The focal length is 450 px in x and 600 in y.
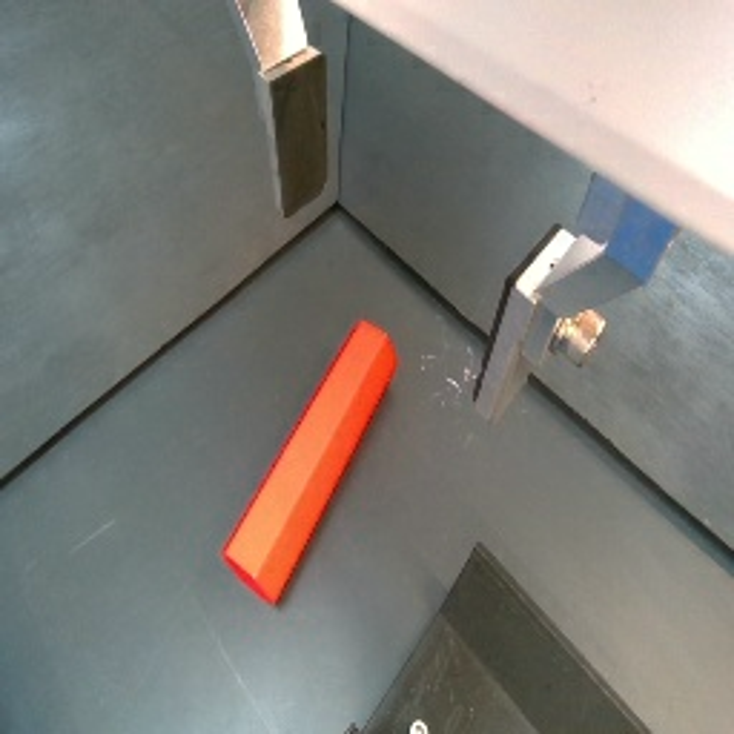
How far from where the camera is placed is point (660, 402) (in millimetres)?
293

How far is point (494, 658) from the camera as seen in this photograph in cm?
24.5

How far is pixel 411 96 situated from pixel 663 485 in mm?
297

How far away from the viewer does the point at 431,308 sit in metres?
0.377

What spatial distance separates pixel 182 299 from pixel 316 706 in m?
0.242

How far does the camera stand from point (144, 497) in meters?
0.301

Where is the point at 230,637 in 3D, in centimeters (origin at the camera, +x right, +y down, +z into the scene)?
(-7.5, 11.8, 26.2)

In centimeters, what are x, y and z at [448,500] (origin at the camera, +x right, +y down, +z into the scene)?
(6.0, 6.5, 30.0)

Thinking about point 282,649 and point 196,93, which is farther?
point 196,93

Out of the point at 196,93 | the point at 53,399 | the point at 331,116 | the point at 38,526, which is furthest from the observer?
the point at 331,116

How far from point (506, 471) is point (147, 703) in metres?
0.244

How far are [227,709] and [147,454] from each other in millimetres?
142

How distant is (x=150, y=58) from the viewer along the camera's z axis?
0.334 metres

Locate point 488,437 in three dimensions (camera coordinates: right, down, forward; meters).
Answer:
(0.093, 0.036, 0.321)

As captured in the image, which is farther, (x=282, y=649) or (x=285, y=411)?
(x=285, y=411)

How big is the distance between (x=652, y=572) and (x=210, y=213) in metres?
0.368

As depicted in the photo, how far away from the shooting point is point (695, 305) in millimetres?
284

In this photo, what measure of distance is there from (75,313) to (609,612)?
1.255ft

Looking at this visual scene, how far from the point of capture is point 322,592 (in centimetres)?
27.4

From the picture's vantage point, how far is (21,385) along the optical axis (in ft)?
0.997

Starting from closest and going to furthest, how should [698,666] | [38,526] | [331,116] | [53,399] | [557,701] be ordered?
[557,701]
[698,666]
[38,526]
[53,399]
[331,116]

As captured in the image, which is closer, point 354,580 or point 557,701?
point 557,701

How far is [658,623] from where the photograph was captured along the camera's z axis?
264 mm
